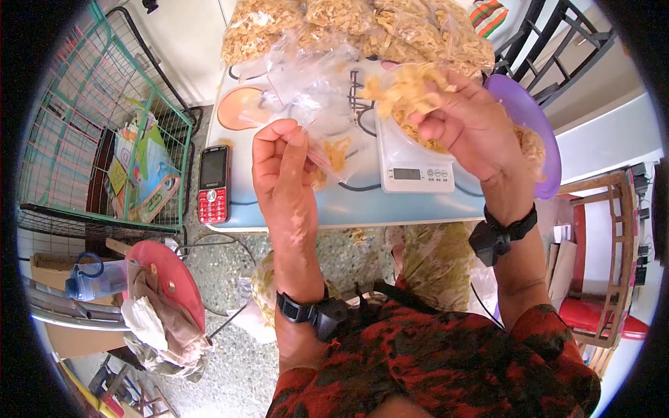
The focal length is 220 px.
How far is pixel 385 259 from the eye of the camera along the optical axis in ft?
2.838

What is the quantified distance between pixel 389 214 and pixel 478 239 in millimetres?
154

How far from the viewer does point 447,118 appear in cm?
19.3

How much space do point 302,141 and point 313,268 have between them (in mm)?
147

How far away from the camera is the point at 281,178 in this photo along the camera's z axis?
0.637ft

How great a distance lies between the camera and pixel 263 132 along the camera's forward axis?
0.202 meters

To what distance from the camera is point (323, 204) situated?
31.5cm

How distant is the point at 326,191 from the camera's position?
0.316 m

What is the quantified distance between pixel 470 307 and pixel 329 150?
1.721 feet

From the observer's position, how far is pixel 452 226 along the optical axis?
376 mm

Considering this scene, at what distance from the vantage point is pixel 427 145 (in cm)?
26.8

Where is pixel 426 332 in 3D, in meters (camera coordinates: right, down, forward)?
(0.118, 0.175, 0.252)

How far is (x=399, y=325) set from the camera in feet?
0.936

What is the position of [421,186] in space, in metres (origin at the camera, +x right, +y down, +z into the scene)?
(0.127, -0.036, 0.333)

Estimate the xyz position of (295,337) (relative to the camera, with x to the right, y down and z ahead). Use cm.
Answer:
(-6.4, 17.2, 24.7)
